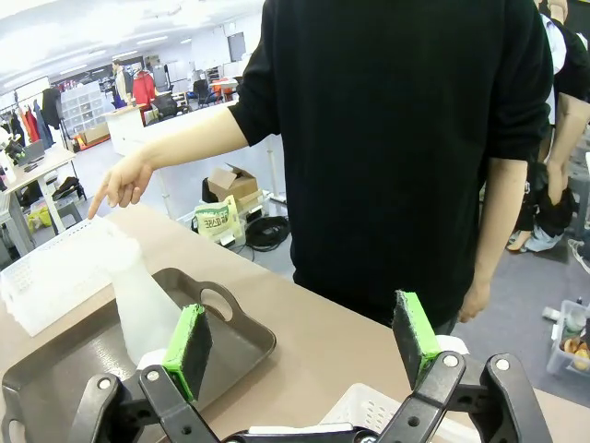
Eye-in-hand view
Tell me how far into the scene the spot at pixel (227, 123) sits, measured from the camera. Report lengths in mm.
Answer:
529mm
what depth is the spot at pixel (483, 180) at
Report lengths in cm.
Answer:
44.3cm
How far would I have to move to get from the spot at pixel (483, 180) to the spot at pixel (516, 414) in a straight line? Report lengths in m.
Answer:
0.460m
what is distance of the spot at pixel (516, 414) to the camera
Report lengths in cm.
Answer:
6.1cm
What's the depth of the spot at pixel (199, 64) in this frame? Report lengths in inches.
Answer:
222.0in
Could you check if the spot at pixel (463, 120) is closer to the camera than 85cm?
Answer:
yes
